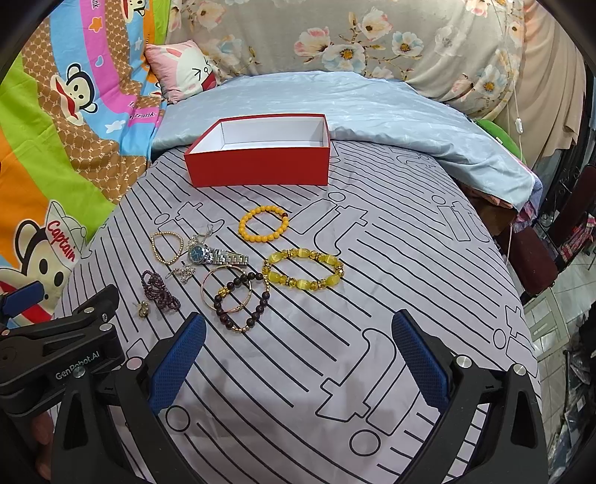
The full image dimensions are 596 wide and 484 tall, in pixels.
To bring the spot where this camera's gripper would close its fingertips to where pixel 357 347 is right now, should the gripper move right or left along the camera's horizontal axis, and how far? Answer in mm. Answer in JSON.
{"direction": "right", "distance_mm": 51}

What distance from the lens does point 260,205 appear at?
318 millimetres

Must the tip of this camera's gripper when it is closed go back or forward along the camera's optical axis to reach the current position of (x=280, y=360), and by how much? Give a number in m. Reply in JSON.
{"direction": "forward", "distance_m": 0.056}

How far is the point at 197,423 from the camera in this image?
0.462 feet

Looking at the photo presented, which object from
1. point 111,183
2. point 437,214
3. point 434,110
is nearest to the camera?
point 437,214

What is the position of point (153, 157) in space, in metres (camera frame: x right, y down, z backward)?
(-0.381, -0.244, -0.480)

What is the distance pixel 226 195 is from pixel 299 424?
0.31 metres

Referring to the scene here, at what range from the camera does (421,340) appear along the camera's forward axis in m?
0.08

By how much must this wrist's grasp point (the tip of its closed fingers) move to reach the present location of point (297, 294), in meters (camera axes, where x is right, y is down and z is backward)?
(-0.002, 0.008, -0.101)

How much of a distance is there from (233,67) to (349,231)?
3.959ft

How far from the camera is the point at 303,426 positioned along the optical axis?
0.477 feet

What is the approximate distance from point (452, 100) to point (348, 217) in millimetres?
1206

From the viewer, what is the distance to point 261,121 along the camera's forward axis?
1.429ft

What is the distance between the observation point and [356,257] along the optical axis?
0.850ft

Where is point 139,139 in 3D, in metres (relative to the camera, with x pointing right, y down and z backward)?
(-0.415, -0.291, -0.444)

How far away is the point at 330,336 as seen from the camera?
0.20 m

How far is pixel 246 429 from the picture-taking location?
0.14 m

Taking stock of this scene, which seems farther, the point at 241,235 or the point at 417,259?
the point at 241,235

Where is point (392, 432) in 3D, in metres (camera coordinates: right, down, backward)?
(0.078, 0.151, -0.136)

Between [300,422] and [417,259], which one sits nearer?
[300,422]

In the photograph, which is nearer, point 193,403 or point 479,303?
point 193,403

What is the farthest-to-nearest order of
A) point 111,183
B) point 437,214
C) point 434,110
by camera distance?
point 434,110 > point 111,183 > point 437,214

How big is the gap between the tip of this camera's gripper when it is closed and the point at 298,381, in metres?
0.09

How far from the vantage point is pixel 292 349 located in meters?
0.19

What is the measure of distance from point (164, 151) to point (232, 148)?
0.21 metres

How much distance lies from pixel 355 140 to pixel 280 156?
24.4 centimetres

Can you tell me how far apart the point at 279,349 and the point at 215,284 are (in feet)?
0.33
